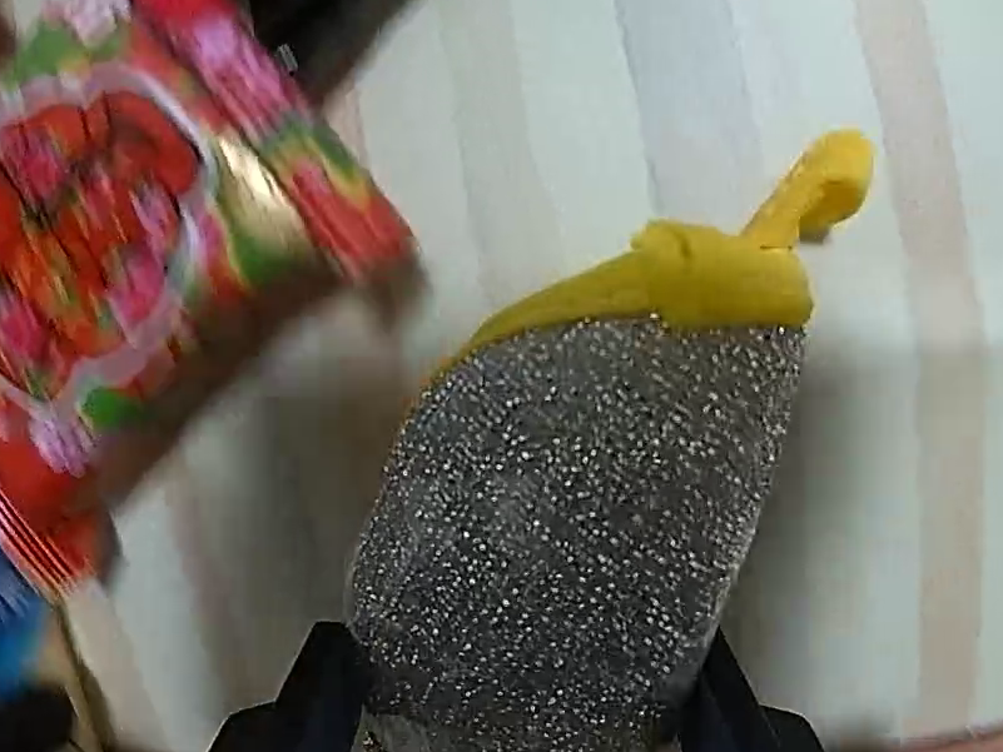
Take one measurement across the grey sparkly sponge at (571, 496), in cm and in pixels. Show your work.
Real size: about 4.8 cm
Endpoints: (399, 434), (745, 560)
Apparent size = sqrt((745 - 399)^2 + (560 - 434)^2) = 368 px
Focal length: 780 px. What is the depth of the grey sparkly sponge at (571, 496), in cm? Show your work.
Depth = focal length * real size / apparent size = 780 * 4.8 / 368 = 10.2 cm
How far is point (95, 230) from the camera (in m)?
0.116
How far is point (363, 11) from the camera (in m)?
0.111
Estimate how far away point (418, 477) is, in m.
0.101
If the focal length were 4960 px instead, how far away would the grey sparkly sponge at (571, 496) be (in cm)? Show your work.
Depth = focal length * real size / apparent size = 4960 * 4.8 / 368 = 64.7 cm
